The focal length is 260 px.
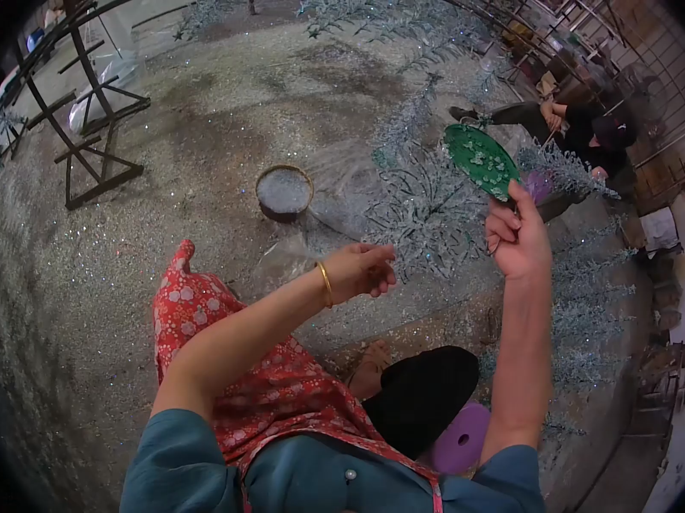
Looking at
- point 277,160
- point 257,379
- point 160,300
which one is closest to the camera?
point 160,300

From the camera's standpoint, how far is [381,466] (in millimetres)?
210

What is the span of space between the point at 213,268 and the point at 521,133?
6.376 ft

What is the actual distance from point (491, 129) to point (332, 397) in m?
1.65

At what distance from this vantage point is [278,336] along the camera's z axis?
30.8cm

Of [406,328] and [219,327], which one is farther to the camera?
[406,328]

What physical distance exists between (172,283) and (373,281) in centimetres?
29.0

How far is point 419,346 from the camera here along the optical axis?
0.83 metres

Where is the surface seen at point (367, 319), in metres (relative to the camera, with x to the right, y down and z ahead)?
(0.080, 0.202, 0.827)

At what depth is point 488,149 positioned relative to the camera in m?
0.27

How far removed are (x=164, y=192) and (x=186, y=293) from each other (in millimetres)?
686

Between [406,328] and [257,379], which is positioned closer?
[257,379]

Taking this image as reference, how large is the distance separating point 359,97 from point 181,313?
1198 mm

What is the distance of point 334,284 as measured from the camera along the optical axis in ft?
1.02

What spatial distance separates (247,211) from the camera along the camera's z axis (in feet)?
2.70

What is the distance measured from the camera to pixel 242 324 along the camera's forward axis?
0.27 meters

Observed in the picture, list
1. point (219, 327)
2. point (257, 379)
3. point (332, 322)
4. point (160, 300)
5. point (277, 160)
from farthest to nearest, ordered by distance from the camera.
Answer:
point (277, 160) > point (332, 322) > point (257, 379) > point (160, 300) > point (219, 327)

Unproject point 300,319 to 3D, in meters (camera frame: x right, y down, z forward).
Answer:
(-0.053, 0.079, 0.322)

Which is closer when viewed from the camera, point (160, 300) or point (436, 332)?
point (160, 300)

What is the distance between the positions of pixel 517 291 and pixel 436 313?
2.290 ft

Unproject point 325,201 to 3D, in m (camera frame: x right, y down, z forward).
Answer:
(-0.057, -0.189, 0.892)

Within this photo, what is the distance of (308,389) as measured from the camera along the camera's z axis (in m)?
0.37

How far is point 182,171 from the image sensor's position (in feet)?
2.62
